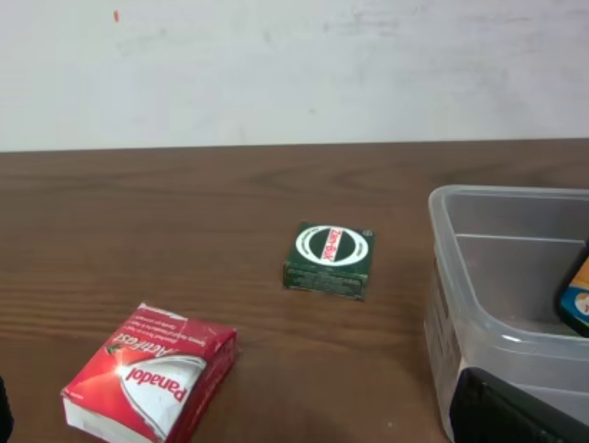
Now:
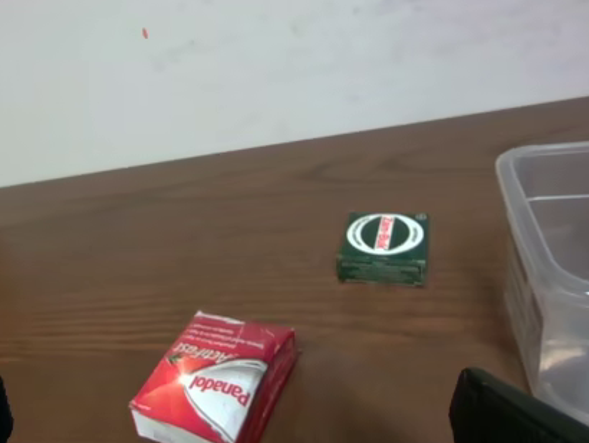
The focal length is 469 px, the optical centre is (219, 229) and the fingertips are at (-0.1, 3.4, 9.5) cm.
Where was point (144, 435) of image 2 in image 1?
[73, 424]
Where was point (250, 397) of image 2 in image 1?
[186, 393]
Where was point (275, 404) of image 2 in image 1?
[209, 402]
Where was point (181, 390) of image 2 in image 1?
[117, 381]
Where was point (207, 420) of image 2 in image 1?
[141, 414]
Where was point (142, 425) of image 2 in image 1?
[73, 413]
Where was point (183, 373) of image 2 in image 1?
[120, 364]
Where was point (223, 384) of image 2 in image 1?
[161, 378]
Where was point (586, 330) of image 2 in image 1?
[497, 369]
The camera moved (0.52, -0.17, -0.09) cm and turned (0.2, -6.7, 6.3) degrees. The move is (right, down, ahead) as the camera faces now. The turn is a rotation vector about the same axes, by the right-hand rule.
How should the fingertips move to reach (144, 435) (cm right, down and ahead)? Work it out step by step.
Match in image 1: (73, 424)
Lens distortion: small
With the camera's turn undone = (73, 424) rotated by (-0.2, 6.7, -6.3) degrees = (153, 432)
Shift in x = 153 - 144 = 9 px, too small to triangulate
Depth ≈ 28.1 cm
Right of the camera = (x - centre x) · depth / focal length = (144 - 219) · 28.1 / 469 = -4.5 cm
Down from the camera = (y - centre y) · depth / focal length = (435 - 229) · 28.1 / 469 = 12.3 cm
From the fingertips = (right, down, depth) - fingertips = (-4.5, 12.3, 28.1) - (-0.1, 3.4, 9.5) = (-4.4, 8.9, 18.6) cm
Is that point where the fingertips would close? no
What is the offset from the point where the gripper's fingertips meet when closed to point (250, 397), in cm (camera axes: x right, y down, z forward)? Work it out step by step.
Match in image 1: (186, 393)
Lens distortion: small
With the camera's turn undone = (186, 393) rotated by (-0.2, 6.7, -6.3) degrees = (259, 395)
Shift in x = 259 - 250 = 9 px, too small to triangulate
Depth ≈ 25.5 cm
Right of the camera = (x - centre x) · depth / focal length = (250 - 219) · 25.5 / 469 = 1.7 cm
Down from the camera = (y - centre y) · depth / focal length = (397 - 229) · 25.5 / 469 = 9.1 cm
From the fingertips = (right, down, depth) - fingertips = (1.7, 9.1, 25.5) - (-0.1, 3.4, 9.5) = (1.8, 5.7, 16.0) cm
Is that point where the fingertips would close? no
